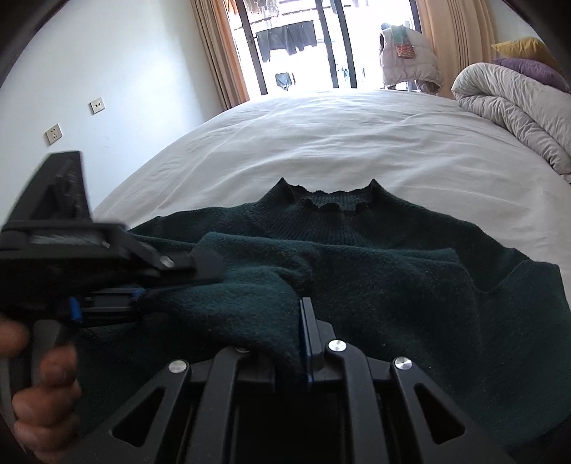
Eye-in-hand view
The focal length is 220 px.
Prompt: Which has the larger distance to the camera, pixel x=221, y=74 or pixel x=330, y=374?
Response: Pixel x=221, y=74.

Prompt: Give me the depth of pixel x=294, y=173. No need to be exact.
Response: 32 cm.

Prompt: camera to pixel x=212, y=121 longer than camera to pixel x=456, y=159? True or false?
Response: True.

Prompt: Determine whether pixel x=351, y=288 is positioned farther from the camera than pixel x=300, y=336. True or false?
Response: True.

